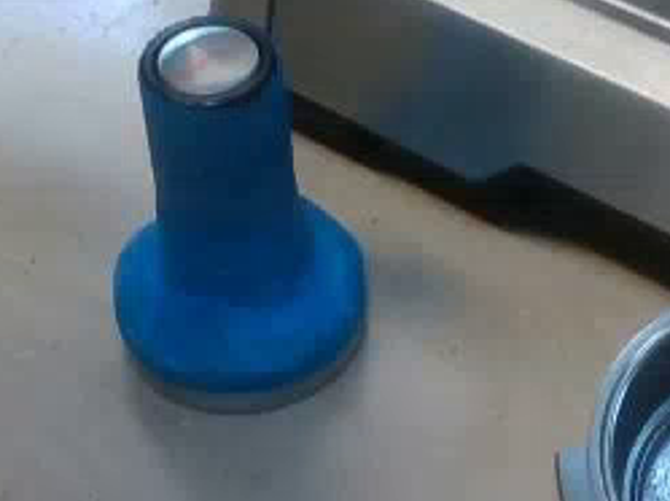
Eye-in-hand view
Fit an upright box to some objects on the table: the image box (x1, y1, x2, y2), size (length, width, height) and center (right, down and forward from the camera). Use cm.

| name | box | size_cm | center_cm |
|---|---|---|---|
| blue coffee tamper | [113, 16, 366, 412] | [4.8, 3.5, 6.9] | [-2.0, -0.3, 30.6] |

